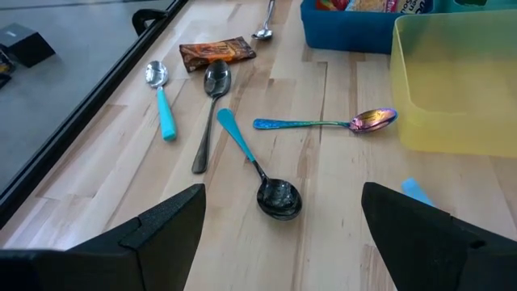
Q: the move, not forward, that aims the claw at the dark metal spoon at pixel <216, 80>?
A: left: 7.8 centimetres, up: 1.6 centimetres
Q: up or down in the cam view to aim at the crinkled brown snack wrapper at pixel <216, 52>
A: up
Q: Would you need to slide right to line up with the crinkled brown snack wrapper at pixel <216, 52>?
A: no
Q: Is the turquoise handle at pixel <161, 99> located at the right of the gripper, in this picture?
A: no
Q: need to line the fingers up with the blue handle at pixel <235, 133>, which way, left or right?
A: left
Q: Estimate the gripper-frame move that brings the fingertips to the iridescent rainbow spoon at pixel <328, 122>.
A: right: 7.5 centimetres, down: 2.8 centimetres, forward: 22.9 centimetres
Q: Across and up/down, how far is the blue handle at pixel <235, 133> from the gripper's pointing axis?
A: left: 4.4 centimetres, down: 4.5 centimetres
